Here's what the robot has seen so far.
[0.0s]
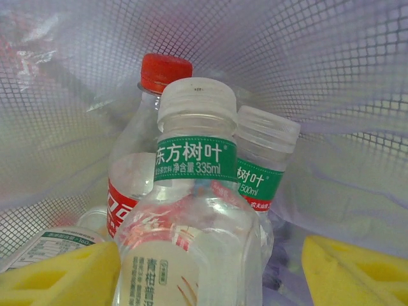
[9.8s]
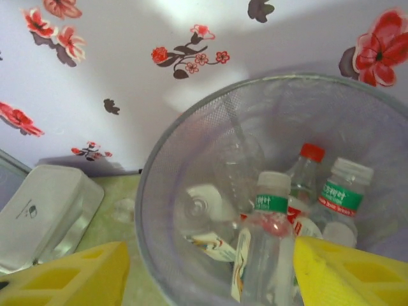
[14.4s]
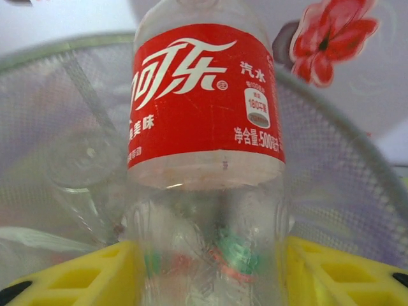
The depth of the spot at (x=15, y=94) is 15 centimetres.
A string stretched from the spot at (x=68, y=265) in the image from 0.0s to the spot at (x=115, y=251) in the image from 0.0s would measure 2 centimetres.
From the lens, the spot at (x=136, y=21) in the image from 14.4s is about 23 centimetres away.
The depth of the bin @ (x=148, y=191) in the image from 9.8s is 26 centimetres.
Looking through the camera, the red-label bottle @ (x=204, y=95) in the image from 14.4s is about 8 centimetres away.
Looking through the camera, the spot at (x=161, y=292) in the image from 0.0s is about 8 centimetres away.
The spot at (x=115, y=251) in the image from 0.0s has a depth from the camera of 9 centimetres.
